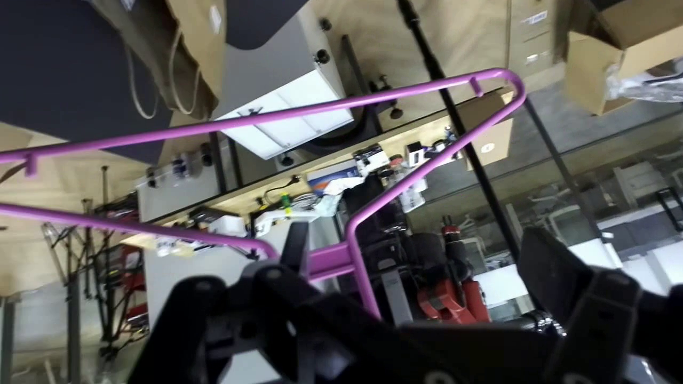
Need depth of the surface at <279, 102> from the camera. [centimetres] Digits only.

149.0

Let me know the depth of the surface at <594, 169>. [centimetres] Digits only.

451.5

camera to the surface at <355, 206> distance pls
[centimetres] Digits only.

204.2

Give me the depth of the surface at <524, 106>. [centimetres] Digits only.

333.5

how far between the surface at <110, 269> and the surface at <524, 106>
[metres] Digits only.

3.961

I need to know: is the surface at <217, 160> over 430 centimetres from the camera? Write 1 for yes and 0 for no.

0

